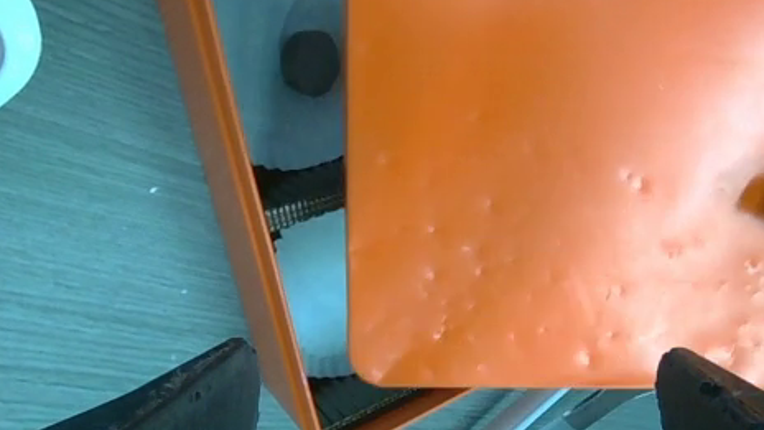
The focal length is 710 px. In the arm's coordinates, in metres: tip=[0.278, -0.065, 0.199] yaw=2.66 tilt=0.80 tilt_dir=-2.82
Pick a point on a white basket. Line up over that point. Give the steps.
White basket: pixel (9, 27)
Going straight down, the gripper lands at: (226, 213)
Offset right in the image ≈ -0.061 m
Offset up in the image ≈ 0.065 m
Image right, in the arm's axes = (cos(yaw), sin(yaw)) = (cos(2.66), sin(2.66)) = (-0.886, 0.463)
Image up, in the arm's axes = (-sin(yaw), cos(yaw)) = (-0.463, -0.886)
Move = offset right × image right + offset up × image up = -0.061 × (-0.886, 0.463) + 0.065 × (-0.463, -0.886) = (0.024, -0.086) m
New position = tip + move = (0.278, -0.065) + (0.024, -0.086) = (0.302, -0.151) m
Distance to move = √(0.024² + (-0.086)²) = 0.089 m
Lined up before the move (within 0.02 m)? 0.089 ≥ 0.02, so no
